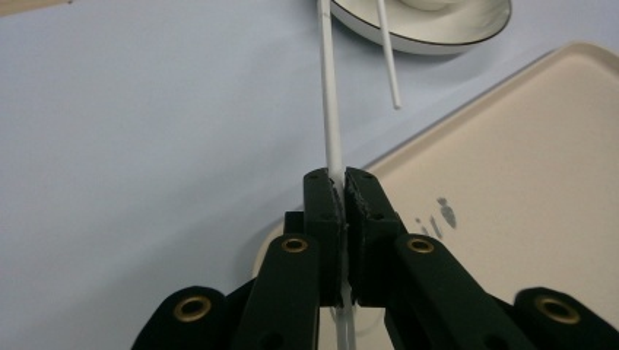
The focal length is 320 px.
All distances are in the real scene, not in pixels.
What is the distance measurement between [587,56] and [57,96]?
0.441 metres

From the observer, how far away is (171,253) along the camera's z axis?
17.1 centimetres

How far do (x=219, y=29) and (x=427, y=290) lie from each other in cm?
26.1

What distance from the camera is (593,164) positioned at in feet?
0.774

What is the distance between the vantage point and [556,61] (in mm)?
285

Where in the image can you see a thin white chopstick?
[329, 94]

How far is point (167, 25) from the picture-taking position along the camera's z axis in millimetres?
251

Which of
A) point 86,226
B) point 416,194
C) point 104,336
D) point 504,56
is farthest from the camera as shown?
point 504,56

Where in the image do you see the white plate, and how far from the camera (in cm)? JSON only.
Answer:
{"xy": [438, 34], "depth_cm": 27.9}

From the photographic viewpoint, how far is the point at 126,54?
0.231 meters

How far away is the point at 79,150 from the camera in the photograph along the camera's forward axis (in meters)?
0.192

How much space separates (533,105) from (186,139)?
271 millimetres

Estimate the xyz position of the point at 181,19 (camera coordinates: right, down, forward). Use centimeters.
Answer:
(-10.4, -12.7, 25.6)

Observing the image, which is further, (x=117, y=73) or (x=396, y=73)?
(x=396, y=73)

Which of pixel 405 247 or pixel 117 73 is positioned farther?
pixel 117 73

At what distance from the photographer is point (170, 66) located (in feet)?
0.759

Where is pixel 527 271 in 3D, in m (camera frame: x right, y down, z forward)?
(0.131, 0.058, 0.188)

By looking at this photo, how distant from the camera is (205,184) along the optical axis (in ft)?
0.630

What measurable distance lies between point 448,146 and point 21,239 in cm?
26.3
